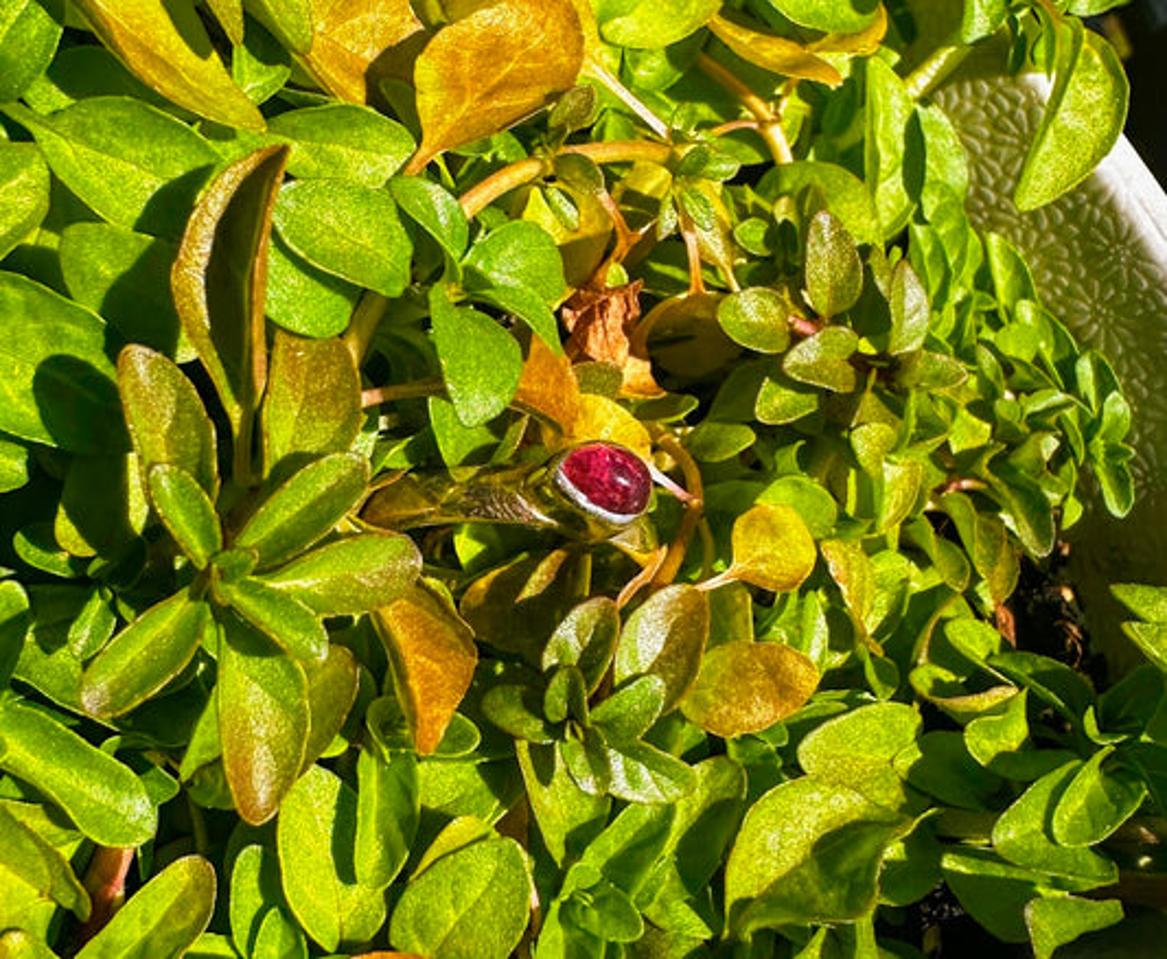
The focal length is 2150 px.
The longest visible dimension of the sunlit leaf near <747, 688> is 0.5 inches.
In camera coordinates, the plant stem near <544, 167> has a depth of 7.9 inches.
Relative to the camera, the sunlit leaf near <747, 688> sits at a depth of 7.8 inches.
